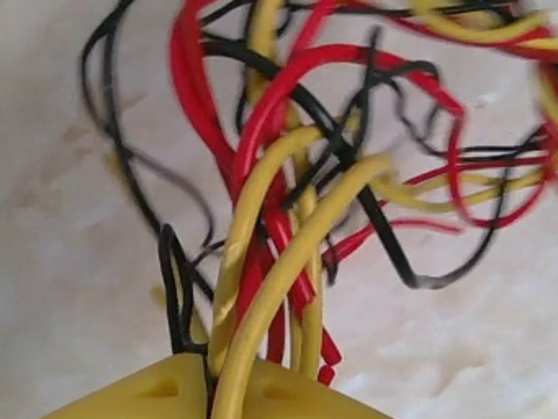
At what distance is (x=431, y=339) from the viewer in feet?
0.90

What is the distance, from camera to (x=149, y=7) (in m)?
0.30

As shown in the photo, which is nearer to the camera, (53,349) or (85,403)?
(85,403)

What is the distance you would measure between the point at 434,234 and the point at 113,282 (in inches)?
5.54

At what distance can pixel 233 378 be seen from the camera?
0.07 m

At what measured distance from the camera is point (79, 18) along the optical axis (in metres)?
0.30

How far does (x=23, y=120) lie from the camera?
0.981ft

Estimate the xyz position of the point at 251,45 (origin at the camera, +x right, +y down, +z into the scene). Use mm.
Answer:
(-5, -27, 103)

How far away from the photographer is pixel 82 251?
0.29 metres

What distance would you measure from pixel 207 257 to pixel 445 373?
108 millimetres

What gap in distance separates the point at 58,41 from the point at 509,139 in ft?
0.70

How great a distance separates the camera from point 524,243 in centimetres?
27.8

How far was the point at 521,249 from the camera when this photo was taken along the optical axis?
27.8 centimetres

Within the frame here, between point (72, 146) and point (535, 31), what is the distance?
0.21 meters

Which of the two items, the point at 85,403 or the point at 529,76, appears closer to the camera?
the point at 85,403

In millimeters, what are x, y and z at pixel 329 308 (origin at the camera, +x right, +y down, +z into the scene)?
(21, 41, 279)

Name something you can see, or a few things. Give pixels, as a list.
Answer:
- cables [357,89]

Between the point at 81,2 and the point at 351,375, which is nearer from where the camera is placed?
the point at 351,375
